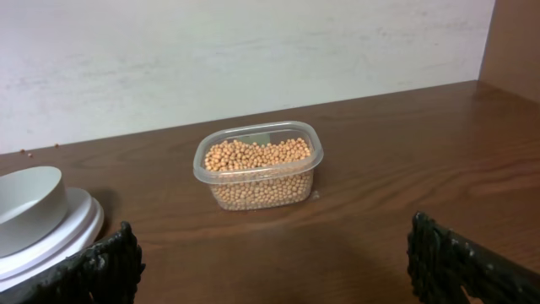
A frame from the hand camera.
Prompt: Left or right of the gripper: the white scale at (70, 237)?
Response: left

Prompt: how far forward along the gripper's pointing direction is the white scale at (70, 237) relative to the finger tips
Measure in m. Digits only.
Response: 0.166

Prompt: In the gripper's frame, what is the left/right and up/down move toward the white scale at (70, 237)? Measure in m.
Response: left 0.225 / down 0.147

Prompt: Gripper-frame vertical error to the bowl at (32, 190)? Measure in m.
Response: down 0.123

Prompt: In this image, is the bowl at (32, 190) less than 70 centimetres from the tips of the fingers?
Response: Yes

